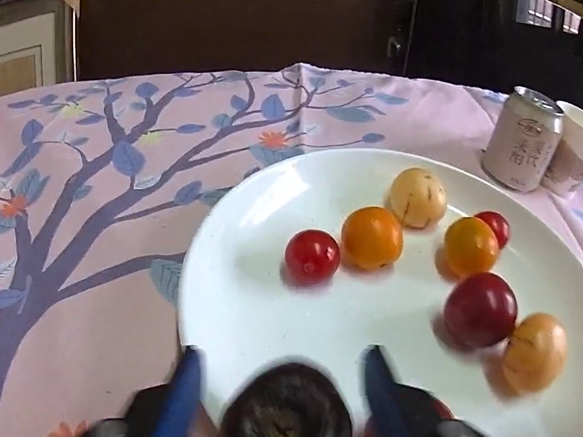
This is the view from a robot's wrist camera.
Would rotating the camera to the right push the tan round fruit at (415,191) further from the centre of view?
Answer:
no
Hit the tan round fruit at (415,191) from its right side, as seen in the image: would it move toward the picture's middle?
Answer:
yes
